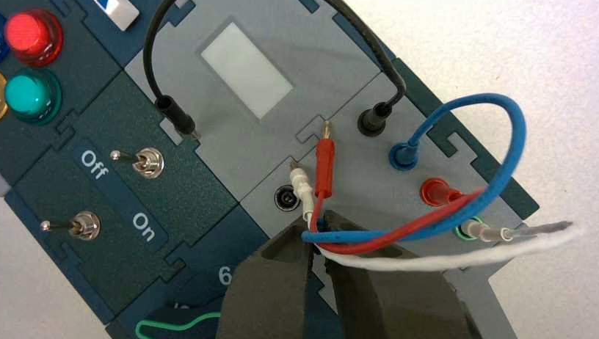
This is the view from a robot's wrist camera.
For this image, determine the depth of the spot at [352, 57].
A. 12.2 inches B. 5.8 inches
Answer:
B.
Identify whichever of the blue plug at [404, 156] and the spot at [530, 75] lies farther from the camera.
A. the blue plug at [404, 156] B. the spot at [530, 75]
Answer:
B.
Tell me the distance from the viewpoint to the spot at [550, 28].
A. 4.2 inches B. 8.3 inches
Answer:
B.
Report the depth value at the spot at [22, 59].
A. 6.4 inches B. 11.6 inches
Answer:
A.
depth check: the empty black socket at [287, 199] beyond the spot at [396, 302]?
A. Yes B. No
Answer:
A.
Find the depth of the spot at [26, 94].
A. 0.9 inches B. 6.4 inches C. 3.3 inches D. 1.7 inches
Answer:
B.
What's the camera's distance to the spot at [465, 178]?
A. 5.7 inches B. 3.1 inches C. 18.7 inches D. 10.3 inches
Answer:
A.
